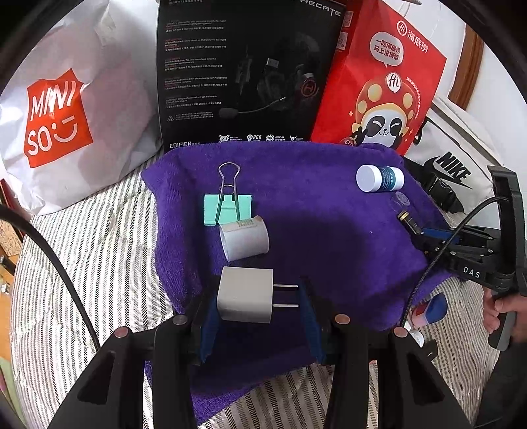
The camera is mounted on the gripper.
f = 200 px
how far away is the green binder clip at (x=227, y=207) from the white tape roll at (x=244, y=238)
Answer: ~4 cm.
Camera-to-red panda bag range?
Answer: ~19 cm.
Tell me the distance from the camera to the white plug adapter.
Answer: ~10 cm.
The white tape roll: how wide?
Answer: ~3 cm.
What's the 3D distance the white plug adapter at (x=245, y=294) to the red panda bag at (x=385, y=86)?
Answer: ~32 cm.
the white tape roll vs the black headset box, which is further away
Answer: The black headset box.
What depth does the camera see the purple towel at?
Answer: ~20 cm.
